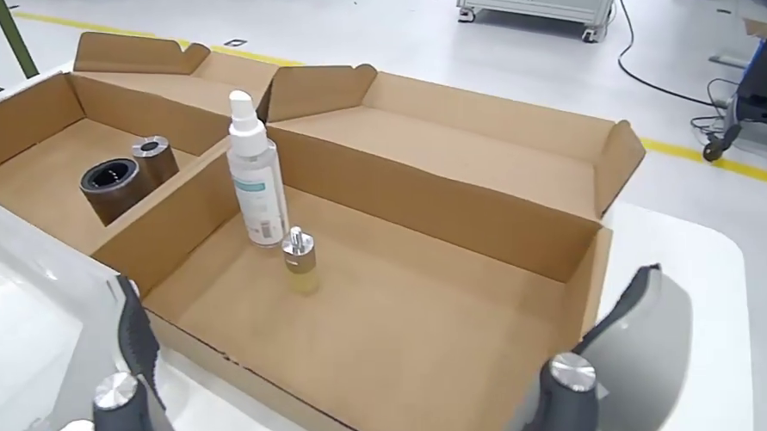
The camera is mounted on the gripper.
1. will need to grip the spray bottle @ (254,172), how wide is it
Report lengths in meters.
roughly 0.04m
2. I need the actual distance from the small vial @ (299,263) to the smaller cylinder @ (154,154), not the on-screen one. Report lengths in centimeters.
roughly 17cm
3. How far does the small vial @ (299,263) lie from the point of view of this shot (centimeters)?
roughly 33cm
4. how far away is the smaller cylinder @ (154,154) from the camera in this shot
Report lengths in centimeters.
roughly 37cm
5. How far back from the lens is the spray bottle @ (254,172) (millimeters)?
roughly 324mm
